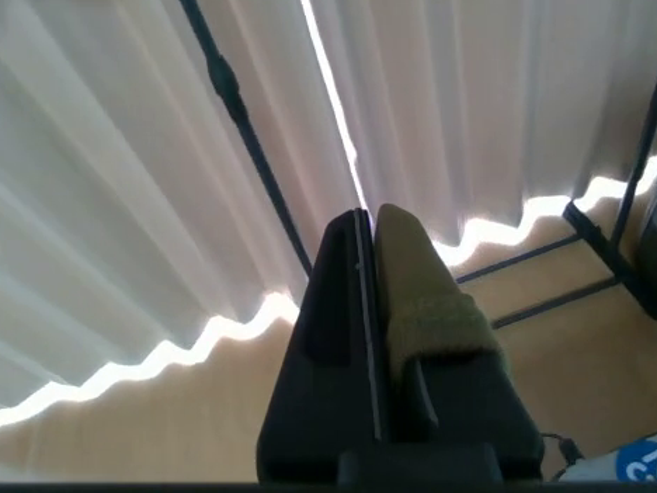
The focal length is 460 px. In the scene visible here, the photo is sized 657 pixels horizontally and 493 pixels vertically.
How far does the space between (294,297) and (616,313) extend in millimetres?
822

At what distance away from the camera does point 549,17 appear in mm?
915

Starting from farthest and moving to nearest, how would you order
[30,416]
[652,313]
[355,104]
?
[30,416], [652,313], [355,104]

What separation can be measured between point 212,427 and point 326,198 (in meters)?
0.68

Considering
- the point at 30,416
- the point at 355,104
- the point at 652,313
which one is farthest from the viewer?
the point at 30,416

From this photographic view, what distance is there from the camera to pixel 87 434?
4.300 feet

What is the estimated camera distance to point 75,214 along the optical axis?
3.202 feet

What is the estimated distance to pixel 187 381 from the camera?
1330 mm

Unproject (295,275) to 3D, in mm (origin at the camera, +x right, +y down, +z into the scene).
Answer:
(-90, 77, 1247)

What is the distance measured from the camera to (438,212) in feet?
4.01

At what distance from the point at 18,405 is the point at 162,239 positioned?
31.93 inches

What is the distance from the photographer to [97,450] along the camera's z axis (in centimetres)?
127.6

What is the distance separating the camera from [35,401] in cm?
141.9

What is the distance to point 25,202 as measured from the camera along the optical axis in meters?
0.92

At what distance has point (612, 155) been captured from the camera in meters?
1.24

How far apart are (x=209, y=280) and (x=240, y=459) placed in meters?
0.45

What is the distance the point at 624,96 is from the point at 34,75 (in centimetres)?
123.7

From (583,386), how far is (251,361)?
0.84 m

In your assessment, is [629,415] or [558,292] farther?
[558,292]

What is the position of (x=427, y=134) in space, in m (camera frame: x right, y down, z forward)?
(0.217, -0.250, 1.023)

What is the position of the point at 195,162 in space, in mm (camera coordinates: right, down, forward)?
(-274, -175, 957)

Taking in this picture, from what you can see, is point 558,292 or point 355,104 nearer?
point 355,104
